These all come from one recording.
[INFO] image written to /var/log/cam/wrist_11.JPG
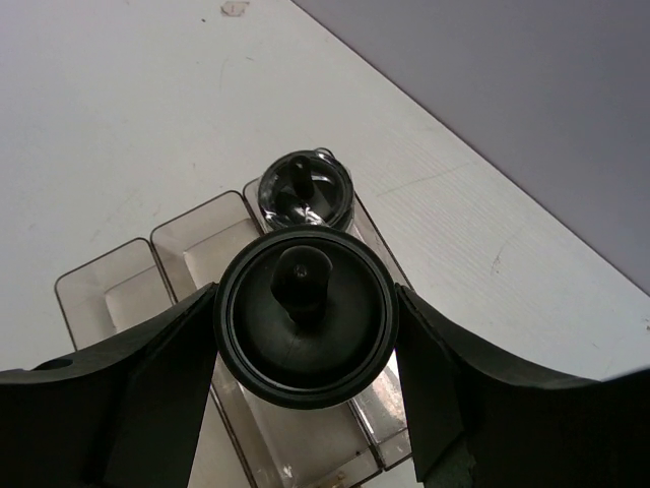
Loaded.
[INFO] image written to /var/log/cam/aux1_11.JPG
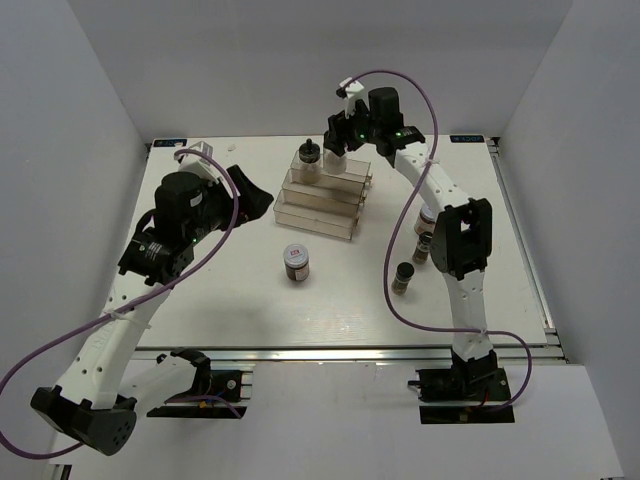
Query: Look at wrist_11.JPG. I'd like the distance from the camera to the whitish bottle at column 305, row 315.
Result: 117 millimeters.
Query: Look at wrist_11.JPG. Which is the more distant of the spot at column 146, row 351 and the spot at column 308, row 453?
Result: The spot at column 308, row 453.
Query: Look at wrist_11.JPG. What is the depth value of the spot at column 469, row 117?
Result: 348 millimeters.
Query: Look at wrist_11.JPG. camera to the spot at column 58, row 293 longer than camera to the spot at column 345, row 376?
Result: Yes.
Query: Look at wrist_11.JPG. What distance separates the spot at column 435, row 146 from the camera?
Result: 379 millimeters.
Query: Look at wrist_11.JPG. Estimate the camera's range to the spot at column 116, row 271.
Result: 361 millimeters.
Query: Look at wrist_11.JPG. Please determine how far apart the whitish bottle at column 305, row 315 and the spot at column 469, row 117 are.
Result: 299 millimeters.
